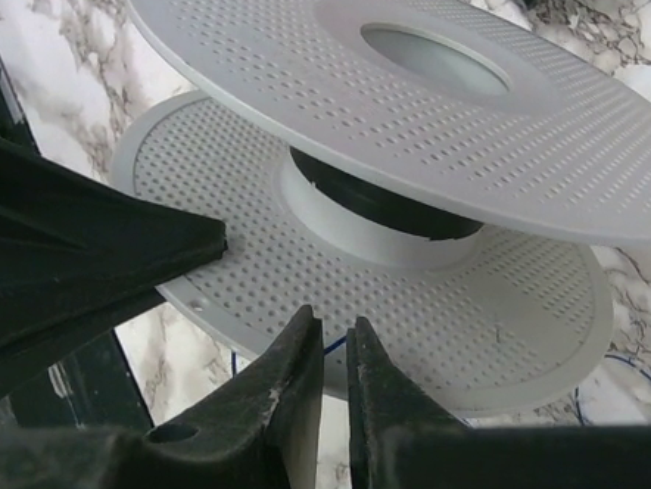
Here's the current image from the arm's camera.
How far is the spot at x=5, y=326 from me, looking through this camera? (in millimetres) 133
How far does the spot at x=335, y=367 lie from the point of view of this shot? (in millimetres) 156
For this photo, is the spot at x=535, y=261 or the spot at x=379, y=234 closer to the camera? spot at x=379, y=234
